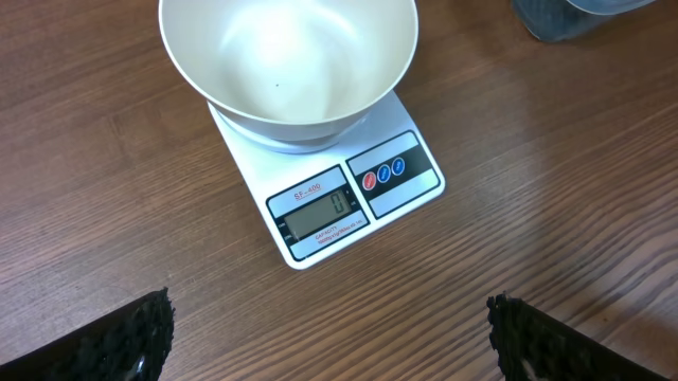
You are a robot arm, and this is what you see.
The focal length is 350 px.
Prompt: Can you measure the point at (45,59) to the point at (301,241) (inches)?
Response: 11.0in

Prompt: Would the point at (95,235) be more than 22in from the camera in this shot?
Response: No

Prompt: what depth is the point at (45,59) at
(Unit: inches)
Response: 11.8in

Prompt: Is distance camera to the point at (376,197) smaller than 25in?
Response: Yes

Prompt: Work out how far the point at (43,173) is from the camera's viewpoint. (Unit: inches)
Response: 10.8in

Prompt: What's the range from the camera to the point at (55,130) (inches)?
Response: 11.2in

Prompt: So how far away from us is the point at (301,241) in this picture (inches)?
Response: 10.5in

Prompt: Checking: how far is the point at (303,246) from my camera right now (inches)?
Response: 10.5in

